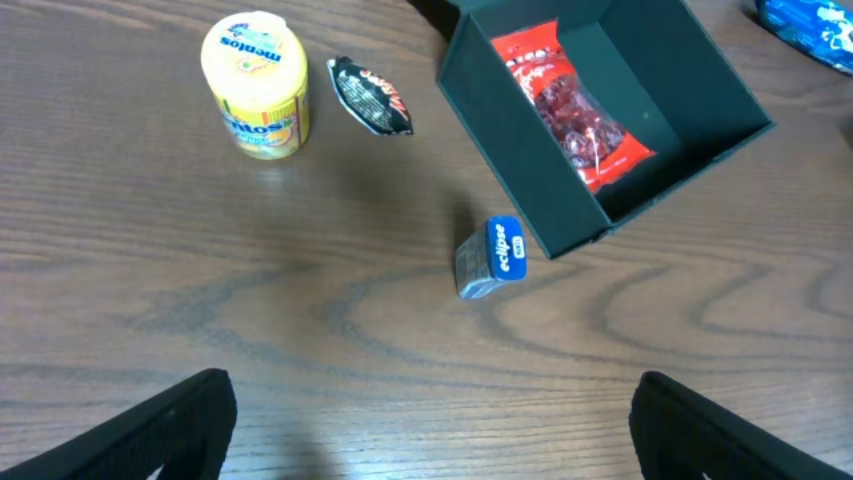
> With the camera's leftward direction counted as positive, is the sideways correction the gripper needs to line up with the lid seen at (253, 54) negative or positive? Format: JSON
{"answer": "positive"}
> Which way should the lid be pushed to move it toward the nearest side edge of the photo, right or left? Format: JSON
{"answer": "left"}
